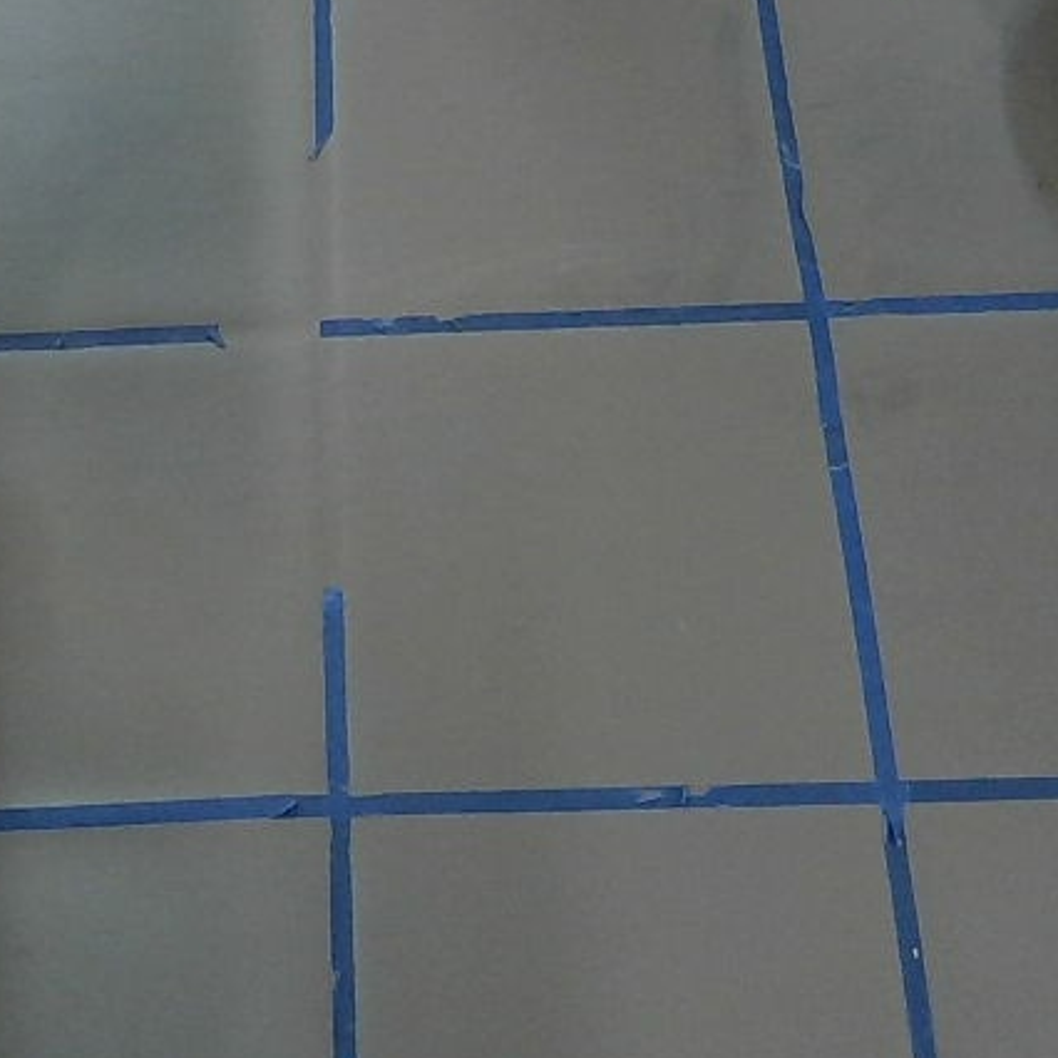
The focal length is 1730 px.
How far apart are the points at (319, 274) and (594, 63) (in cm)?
19.5
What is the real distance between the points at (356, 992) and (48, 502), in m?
0.27
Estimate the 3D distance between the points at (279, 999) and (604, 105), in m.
0.48
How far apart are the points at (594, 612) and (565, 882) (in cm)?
12.4
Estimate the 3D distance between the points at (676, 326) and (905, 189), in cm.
14.6
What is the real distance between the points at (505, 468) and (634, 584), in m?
0.08
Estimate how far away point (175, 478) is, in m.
0.86
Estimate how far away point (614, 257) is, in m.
0.89
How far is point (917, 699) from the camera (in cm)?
79.4
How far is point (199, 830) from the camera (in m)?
0.78
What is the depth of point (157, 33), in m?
0.96
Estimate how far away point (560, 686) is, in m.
0.80
